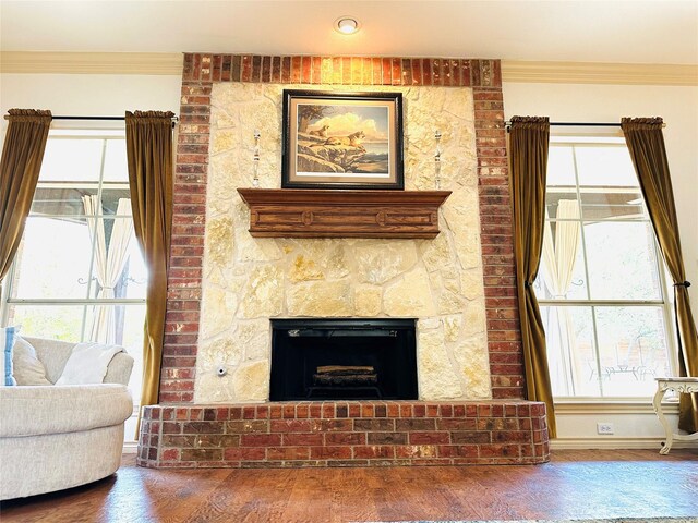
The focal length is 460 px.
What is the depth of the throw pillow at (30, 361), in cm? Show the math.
Edge pixels: (17, 335), (39, 385)
True span: about 28.3 cm
Span in the image = sqrt((39 - 17)^2 + (385 - 335)^2) = 55 px
Distance = focal length * true span / span in the image = 460 * 28.3 / 55 = 236.7 cm
